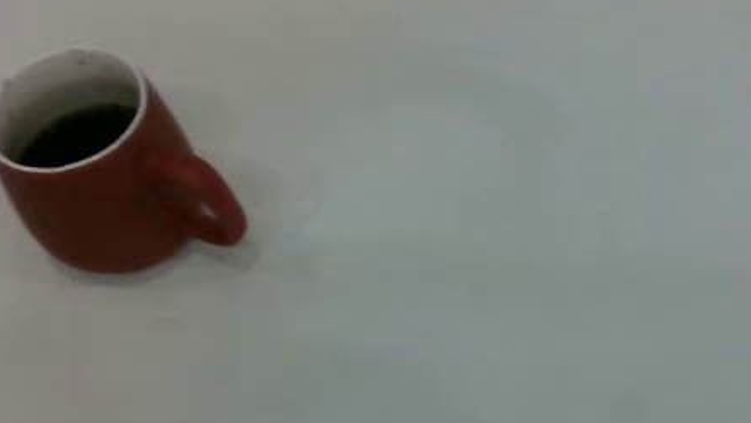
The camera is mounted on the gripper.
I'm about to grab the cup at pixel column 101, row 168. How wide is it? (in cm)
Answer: 9.6 cm
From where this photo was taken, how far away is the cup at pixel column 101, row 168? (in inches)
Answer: That's 19.8 in.
